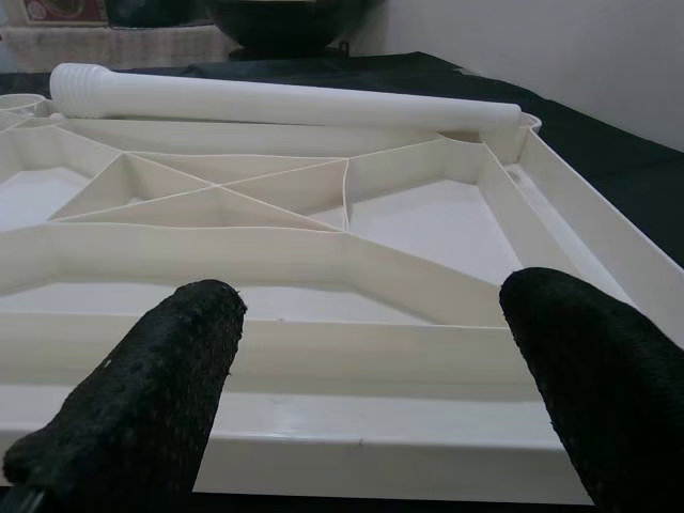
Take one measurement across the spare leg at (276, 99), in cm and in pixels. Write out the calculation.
Physical size ≈ 39.5 cm
Edge pixels: (50, 89), (521, 111)
Size in pixels = √((521 − 50)² + (111 − 89)²) = 472 px
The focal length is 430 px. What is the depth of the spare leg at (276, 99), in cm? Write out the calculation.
Distance from the camera = focal length × physical size / size in pixels = 430 × 39.5 / 472 = 36.0 cm
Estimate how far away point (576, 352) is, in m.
0.07
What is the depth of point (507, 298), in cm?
9.8
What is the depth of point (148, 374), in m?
0.06
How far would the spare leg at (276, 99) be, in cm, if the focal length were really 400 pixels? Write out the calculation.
Distance from the camera = focal length × physical size / size in pixels = 400 × 39.5 / 472 = 33.5 cm
